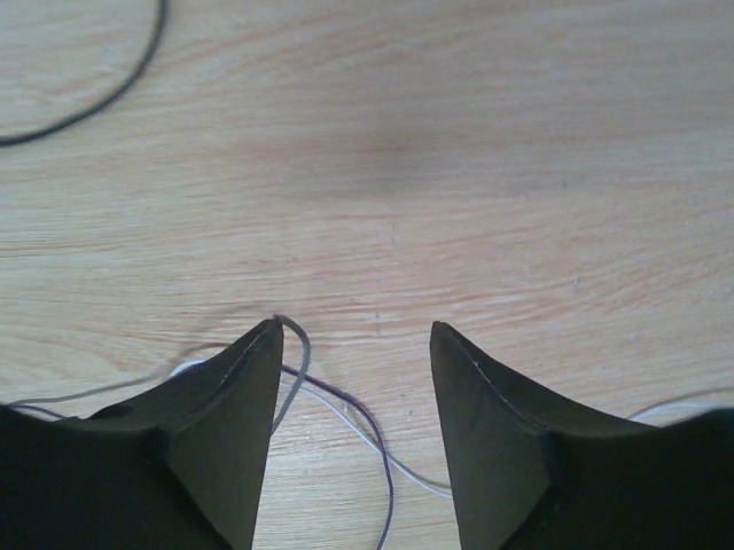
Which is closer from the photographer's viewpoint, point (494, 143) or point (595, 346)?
point (494, 143)

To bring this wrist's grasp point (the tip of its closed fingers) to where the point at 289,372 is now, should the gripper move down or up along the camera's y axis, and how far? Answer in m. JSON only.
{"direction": "down", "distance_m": 0.027}

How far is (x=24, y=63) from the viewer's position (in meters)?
0.182

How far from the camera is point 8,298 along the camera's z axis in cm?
20.4

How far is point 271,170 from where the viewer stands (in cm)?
19.4

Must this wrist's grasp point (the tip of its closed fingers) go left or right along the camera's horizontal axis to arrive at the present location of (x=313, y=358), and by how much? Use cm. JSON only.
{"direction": "left", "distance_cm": 2.1}

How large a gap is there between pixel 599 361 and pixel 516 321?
0.154 ft

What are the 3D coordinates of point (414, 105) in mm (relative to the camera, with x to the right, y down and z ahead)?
(19, -72, 189)

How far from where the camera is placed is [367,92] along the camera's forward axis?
0.188 metres

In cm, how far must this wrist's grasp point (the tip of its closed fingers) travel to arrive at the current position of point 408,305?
6.5

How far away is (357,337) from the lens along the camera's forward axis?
21.2 cm

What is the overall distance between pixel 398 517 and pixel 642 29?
0.253 meters

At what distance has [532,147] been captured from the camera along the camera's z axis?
194 mm

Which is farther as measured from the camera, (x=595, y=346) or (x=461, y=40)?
(x=595, y=346)

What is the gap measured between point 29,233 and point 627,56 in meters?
0.269

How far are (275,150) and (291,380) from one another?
0.107 metres

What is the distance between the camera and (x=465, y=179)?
0.197 metres

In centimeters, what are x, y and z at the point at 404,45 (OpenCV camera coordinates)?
(1.4, -9.6, 18.4)

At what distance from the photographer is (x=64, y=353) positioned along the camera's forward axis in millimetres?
210

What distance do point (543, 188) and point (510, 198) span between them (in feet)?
0.049

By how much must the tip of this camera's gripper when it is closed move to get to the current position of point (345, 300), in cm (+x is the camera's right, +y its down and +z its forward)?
(-0.5, -0.7, 5.9)

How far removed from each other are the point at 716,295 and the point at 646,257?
0.133ft

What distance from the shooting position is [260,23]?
0.181 metres

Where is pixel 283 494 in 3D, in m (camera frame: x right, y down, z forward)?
(-0.044, 0.111, 0.230)
